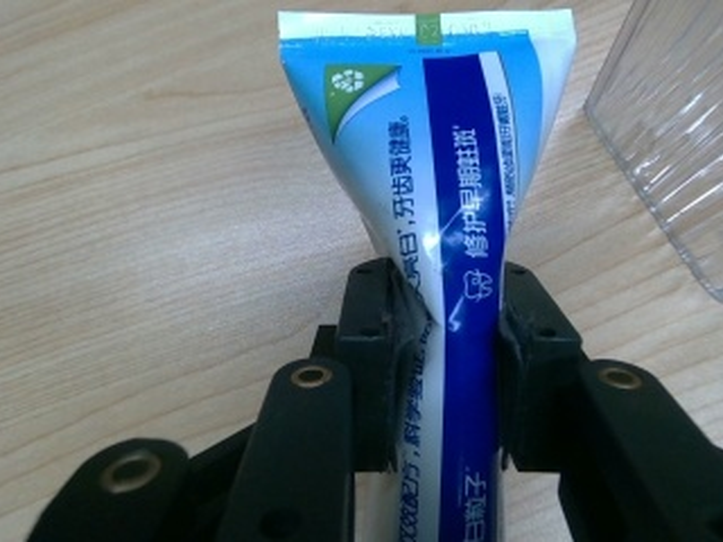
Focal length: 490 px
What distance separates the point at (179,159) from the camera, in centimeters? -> 16.9
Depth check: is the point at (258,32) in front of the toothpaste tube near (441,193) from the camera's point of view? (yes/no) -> no
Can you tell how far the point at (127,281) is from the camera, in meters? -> 0.160
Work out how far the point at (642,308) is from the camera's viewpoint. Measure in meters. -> 0.144
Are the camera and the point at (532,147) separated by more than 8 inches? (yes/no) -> no
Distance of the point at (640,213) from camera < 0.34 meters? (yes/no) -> yes
